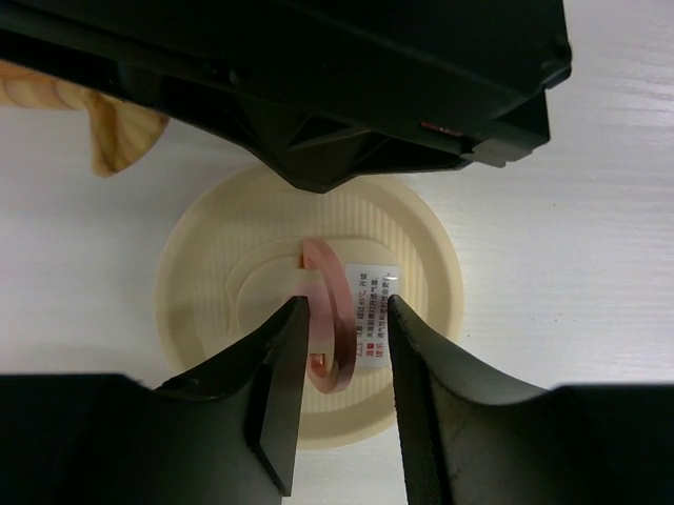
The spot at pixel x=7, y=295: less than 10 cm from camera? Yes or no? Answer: no
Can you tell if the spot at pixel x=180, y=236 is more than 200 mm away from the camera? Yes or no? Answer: no
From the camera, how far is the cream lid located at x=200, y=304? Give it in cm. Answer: approx. 15.2 cm
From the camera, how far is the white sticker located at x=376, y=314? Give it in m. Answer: approx. 0.158 m
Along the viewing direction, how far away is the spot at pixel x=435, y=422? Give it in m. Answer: approx. 0.065 m
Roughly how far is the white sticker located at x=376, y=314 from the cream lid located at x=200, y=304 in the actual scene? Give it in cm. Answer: approx. 6.6 cm
